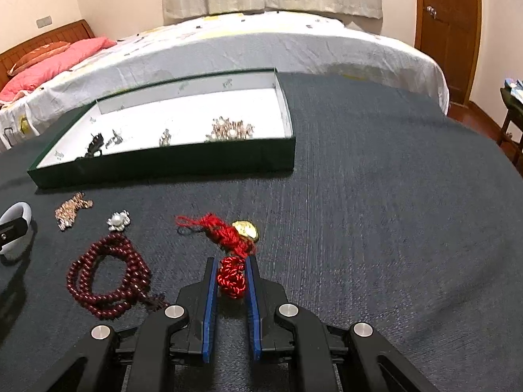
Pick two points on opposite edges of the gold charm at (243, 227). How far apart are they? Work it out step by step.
Actual span: about 1.9 cm
Edge pixels: (233, 222), (258, 235)
Apparent span = sqrt((258 - 233)^2 + (235 - 222)^2) = 28 px
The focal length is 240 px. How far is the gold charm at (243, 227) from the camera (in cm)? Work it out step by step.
Distance = focal length * actual span / apparent span = 240 * 1.9 / 28 = 16.3 cm
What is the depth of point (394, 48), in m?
0.36
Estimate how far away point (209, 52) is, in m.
0.47
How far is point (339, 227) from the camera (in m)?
0.16
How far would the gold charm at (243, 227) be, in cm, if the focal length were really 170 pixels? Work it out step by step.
Distance = focal length * actual span / apparent span = 170 * 1.9 / 28 = 11.5 cm
